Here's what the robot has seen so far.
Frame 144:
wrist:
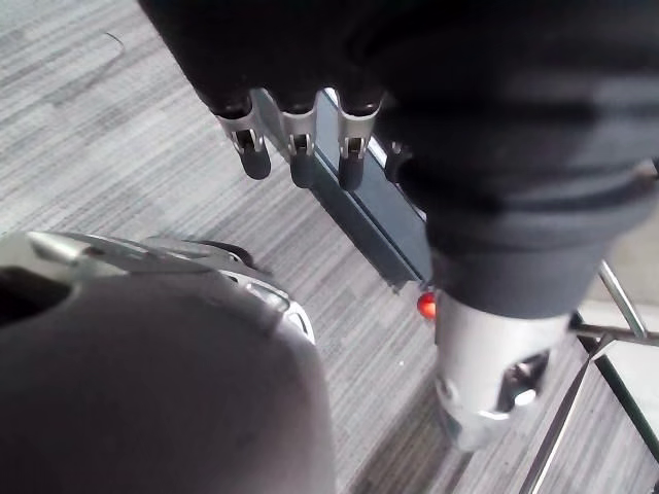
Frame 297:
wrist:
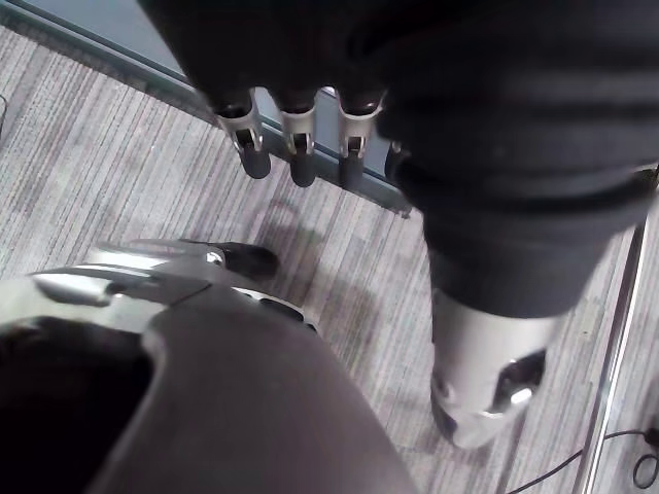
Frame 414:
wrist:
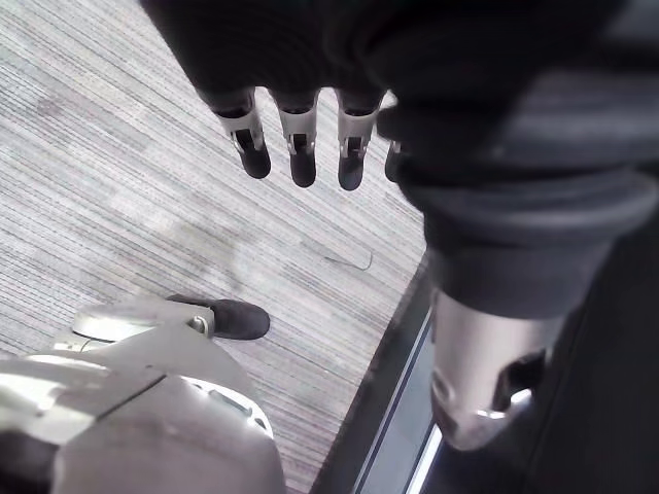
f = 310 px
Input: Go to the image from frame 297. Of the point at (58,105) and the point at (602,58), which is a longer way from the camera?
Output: point at (58,105)
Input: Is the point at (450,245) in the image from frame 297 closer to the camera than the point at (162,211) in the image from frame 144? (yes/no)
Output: yes
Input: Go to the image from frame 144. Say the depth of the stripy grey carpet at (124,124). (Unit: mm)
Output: 541
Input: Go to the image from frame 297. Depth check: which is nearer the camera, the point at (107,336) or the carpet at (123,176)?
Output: point at (107,336)
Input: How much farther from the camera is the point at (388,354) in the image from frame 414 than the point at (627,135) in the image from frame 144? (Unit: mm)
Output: 581
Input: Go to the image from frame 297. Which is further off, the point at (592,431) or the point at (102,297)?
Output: point at (592,431)
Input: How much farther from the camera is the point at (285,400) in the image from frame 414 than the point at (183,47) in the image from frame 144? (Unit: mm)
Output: 507
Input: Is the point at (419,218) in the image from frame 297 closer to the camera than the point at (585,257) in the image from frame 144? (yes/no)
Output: no
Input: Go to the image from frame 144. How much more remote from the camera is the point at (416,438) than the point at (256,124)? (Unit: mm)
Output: 523
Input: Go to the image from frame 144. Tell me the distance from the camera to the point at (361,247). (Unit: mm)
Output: 673
